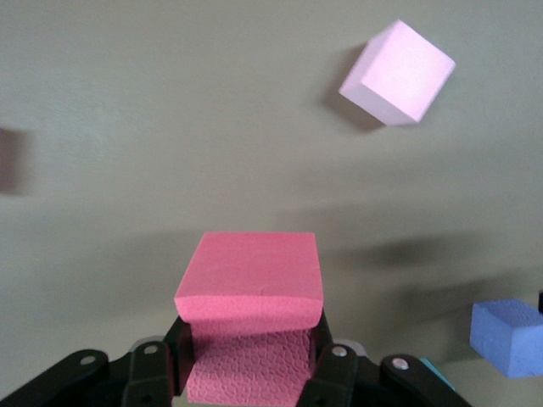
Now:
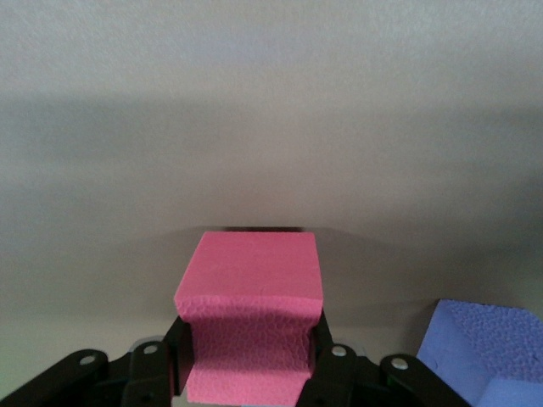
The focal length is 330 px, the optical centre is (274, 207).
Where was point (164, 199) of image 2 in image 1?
[334, 279]
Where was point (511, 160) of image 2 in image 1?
[485, 228]
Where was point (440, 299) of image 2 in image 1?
[475, 302]
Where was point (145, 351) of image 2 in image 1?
on the gripper
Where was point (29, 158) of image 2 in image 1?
hidden
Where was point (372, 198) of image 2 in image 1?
[431, 257]
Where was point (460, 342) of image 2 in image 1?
[490, 319]
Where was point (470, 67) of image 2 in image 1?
[459, 196]
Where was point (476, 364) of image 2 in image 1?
[501, 325]
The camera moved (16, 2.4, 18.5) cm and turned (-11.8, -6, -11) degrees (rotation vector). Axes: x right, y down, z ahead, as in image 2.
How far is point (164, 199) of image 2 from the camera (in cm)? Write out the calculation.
Same point in image 1: (334, 279)
Lens distortion: small
Corrected for the turn = (334, 279) rotated by (11.8, 6, 11) degrees = (360, 224)
Parallax in x = 360 - 164 = 196 px
Pixels from centre = 360 - 274 = 86 px
Depth = (focal length * move right - pixels from centre * move ahead) / parallax = (330 * 16 - 86 * 18.5) / 196 = (5280 - 1591) / 196 = 3689 / 196 = 18.8 cm
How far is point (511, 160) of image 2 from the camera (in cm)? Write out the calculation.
Same point in image 1: (485, 228)
Lens distortion: small
Corrected for the turn = (485, 228) rotated by (11.8, 6, 11) degrees = (534, 206)
Parallax in y = 206 - 160 = 46 px
Pixels from centre = 206 - 207 = -1 px
Depth = (focal length * move down - pixels from centre * move ahead) / parallax = (330 * 2.4 - (-1) * 18.5) / 46 = (792 - (-18.5)) / 46 = 810.5 / 46 = 17.6 cm
